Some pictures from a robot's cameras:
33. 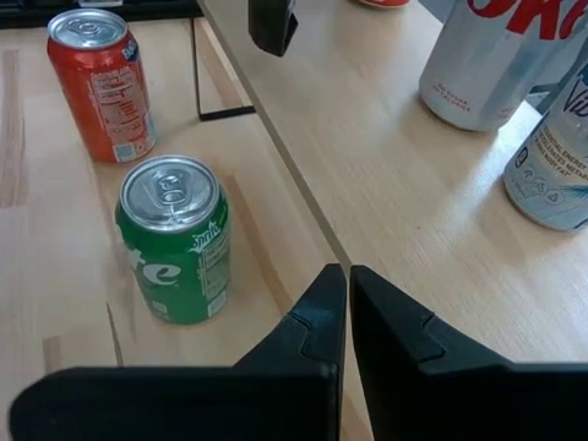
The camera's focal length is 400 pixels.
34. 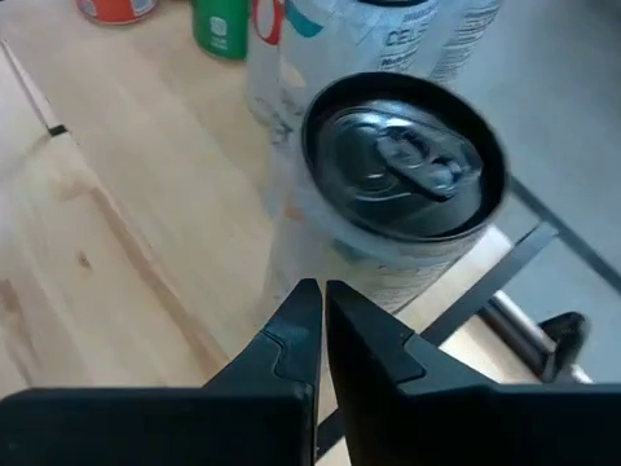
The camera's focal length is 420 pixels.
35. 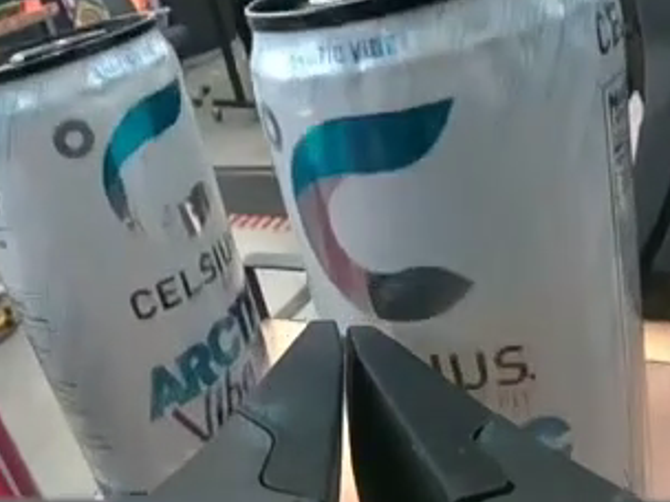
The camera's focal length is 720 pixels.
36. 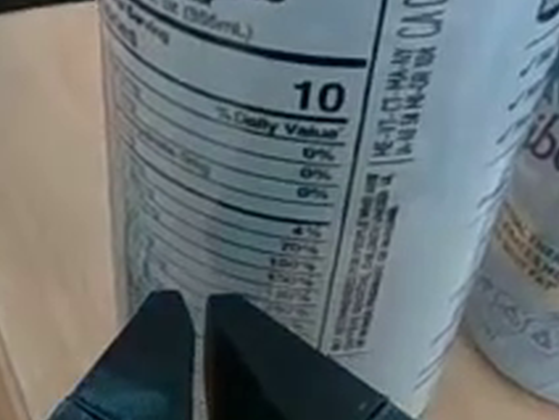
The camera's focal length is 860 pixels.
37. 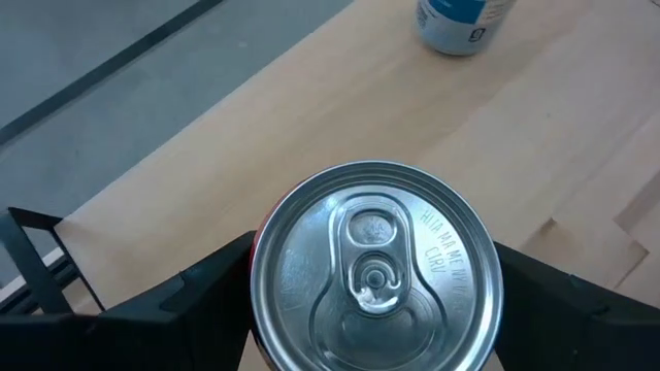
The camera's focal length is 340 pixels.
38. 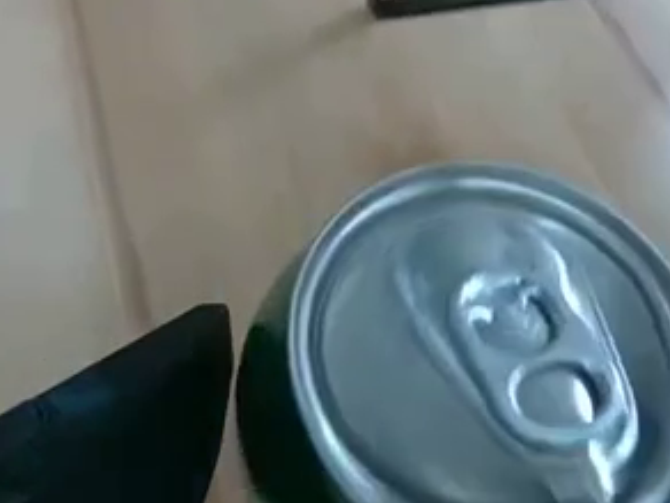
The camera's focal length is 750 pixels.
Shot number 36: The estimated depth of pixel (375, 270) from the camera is five inches.
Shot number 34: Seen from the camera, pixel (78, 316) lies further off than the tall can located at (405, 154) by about ten inches.
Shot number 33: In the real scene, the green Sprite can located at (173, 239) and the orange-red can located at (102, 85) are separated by seven inches, point to point.
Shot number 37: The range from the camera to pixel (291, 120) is nine inches.
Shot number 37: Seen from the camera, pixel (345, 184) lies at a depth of three inches.
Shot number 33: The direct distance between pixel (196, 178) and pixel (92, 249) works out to six inches.
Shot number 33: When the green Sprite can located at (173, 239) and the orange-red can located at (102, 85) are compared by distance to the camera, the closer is the green Sprite can.
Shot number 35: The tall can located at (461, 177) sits four inches from the camera.
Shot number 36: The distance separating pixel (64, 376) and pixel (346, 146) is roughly five inches.
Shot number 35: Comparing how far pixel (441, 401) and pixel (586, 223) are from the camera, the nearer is pixel (441, 401).
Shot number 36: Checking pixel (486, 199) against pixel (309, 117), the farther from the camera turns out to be pixel (486, 199).
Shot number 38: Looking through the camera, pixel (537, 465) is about three inches away.
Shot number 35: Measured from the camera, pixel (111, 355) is six inches away.
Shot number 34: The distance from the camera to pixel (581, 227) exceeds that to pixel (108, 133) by fifty-one inches.
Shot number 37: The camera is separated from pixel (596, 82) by nine inches.
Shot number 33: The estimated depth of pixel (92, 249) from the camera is thirteen inches.
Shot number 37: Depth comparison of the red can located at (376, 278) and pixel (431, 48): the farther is pixel (431, 48).
